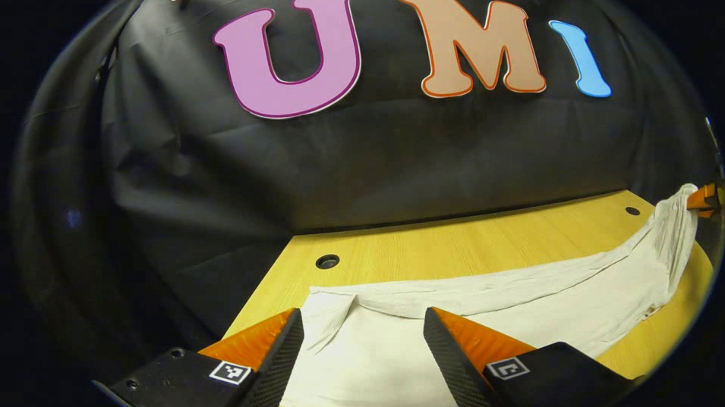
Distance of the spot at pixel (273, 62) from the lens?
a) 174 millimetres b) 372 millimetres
b
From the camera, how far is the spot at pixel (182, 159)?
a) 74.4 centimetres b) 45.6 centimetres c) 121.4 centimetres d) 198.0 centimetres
b
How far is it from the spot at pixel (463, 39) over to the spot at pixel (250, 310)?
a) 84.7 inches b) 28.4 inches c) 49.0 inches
b
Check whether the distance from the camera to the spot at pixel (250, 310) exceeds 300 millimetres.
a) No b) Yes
b
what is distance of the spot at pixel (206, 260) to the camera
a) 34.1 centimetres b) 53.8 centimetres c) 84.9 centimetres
b
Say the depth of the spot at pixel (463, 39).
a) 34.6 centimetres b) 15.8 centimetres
a
